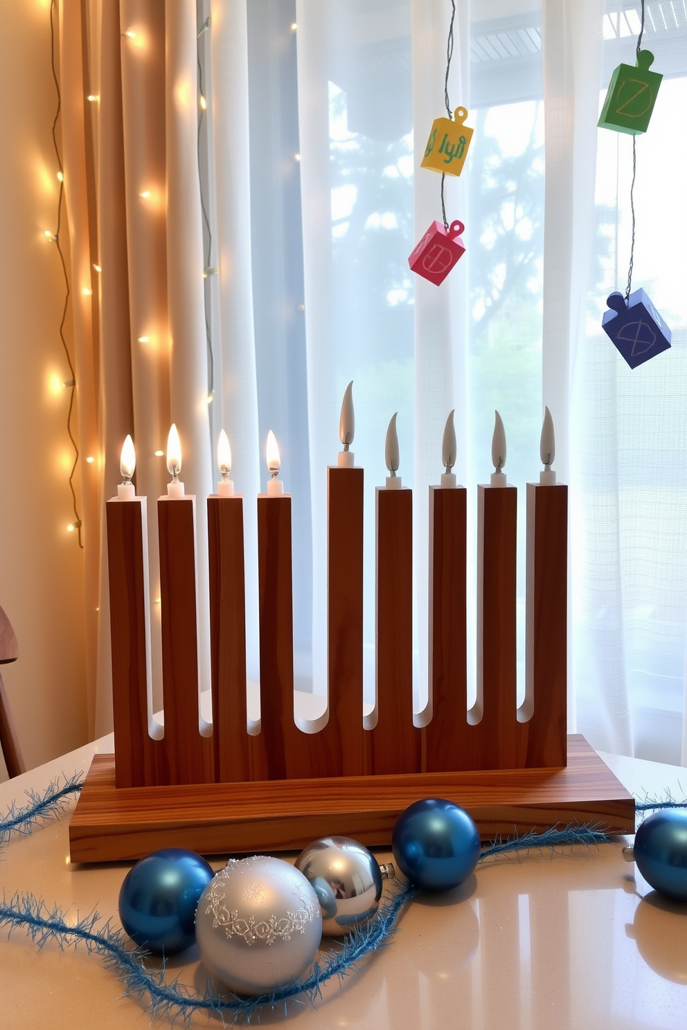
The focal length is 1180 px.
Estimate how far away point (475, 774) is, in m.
0.880
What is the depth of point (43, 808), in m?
0.875
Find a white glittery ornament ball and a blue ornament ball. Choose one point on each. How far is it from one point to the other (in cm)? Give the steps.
White glittery ornament ball: pixel (257, 925), depth ≈ 66.8 cm
Blue ornament ball: pixel (164, 899), depth ≈ 71.2 cm
Offset across the image ≈ 6.0 cm
Depth offset = 71.2 - 66.8 = 4.4 cm
Straight-line distance = sqrt(offset across the image^2 + depth offset^2) = sqrt(6.0^2 + 4.4^2) = 7.4 cm
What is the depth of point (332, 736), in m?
0.877
